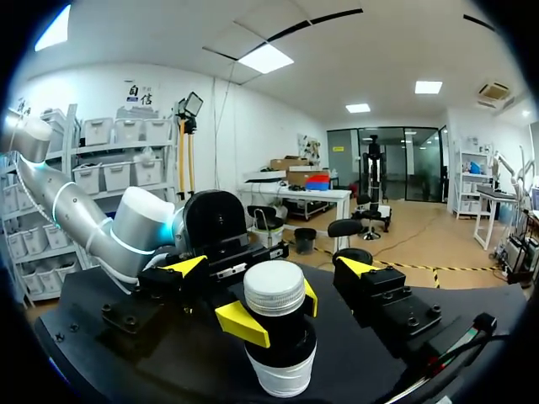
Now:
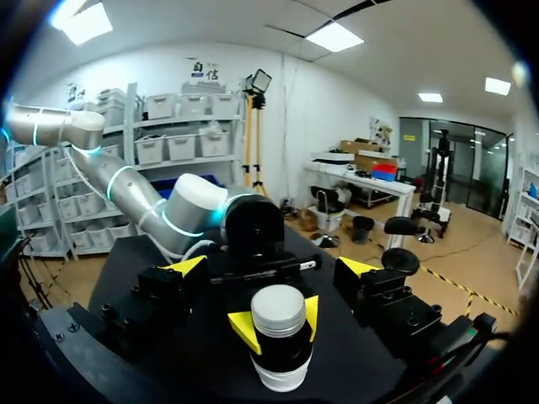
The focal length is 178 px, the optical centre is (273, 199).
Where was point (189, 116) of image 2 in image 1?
[123, 143]
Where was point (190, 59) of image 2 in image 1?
[127, 82]
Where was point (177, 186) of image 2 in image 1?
[124, 199]
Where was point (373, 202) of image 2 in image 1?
[310, 214]
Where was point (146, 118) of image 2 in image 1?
[82, 144]
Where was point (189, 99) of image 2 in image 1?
[124, 124]
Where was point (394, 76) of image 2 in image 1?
[322, 92]
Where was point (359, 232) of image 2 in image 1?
[303, 243]
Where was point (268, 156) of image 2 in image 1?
[201, 182]
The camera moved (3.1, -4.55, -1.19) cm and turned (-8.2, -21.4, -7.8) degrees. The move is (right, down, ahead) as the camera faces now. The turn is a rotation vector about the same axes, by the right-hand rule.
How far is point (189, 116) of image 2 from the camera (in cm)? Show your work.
Match in image 1: (123, 143)
Lens distortion: too large to triangulate
Estimated depth ≈ 143.5 cm
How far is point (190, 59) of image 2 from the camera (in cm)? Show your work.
Match in image 1: (127, 82)
Lens distortion: too large to triangulate
Estimated depth ≈ 155.5 cm
